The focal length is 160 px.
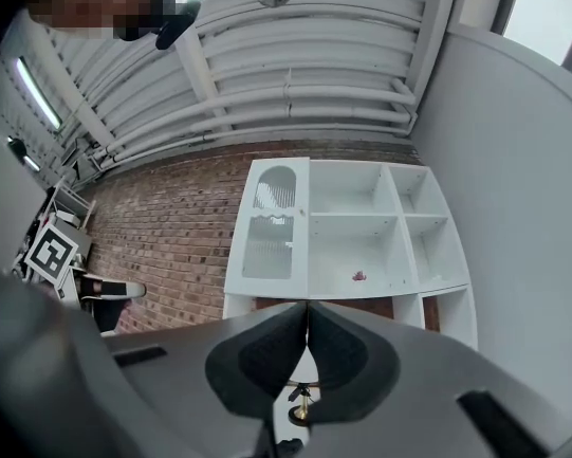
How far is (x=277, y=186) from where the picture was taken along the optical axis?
0.719 m

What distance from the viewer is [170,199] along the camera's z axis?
1.297m

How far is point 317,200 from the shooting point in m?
0.933

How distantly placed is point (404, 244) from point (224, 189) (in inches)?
48.53

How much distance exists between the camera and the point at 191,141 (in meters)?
1.394

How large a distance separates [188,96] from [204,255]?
5.513 ft

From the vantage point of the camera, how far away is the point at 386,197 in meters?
0.692

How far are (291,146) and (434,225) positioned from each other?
124.9cm

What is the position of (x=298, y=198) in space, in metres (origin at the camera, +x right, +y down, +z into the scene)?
(0.052, -0.130, 0.665)

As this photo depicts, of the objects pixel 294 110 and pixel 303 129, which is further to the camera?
pixel 303 129

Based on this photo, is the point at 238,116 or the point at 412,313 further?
the point at 238,116

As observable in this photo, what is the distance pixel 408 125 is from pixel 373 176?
840 mm

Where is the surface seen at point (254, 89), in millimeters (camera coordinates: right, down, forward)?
(-353, -1355, 1264)

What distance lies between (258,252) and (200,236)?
0.680 m

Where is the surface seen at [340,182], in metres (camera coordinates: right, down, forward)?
(0.318, -0.273, 0.873)

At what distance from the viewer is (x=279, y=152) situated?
4.311ft

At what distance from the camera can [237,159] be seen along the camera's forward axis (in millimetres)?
1367

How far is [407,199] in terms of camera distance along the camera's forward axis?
86.0 cm

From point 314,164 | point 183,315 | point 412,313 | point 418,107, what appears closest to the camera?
point 412,313

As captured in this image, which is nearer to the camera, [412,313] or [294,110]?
[412,313]

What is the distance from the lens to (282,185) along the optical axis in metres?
0.718

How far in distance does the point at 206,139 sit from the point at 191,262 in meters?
1.162

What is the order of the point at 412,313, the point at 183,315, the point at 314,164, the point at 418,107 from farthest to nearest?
1. the point at 418,107
2. the point at 183,315
3. the point at 314,164
4. the point at 412,313
